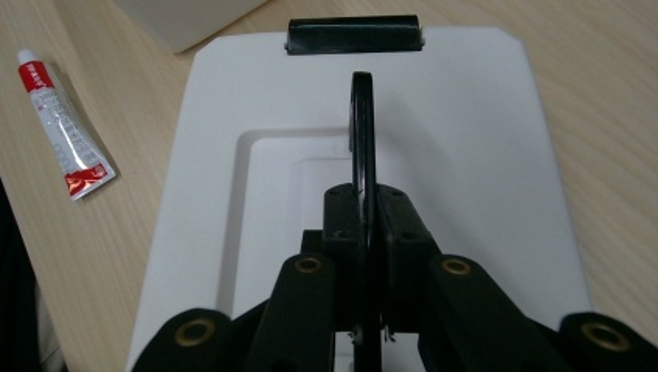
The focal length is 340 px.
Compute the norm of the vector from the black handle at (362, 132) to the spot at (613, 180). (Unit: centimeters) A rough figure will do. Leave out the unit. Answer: 19
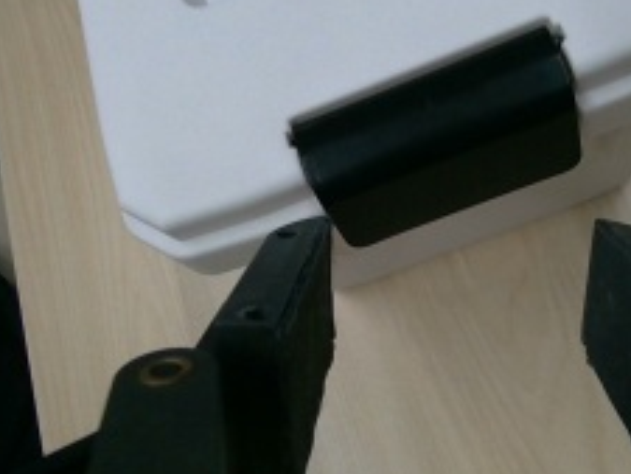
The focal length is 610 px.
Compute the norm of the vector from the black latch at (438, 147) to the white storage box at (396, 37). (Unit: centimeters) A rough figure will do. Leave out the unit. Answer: 3
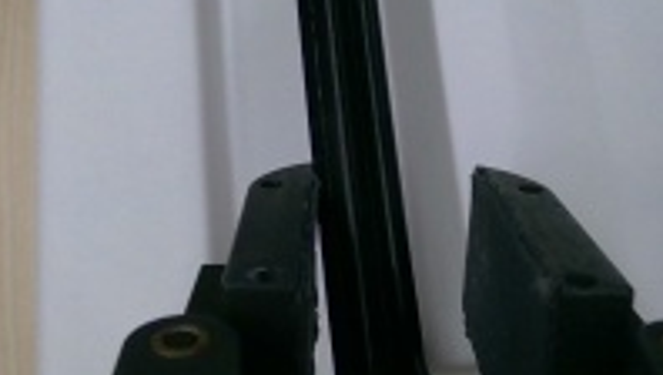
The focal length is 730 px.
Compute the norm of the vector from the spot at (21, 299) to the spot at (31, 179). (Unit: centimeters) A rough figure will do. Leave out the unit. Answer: 5
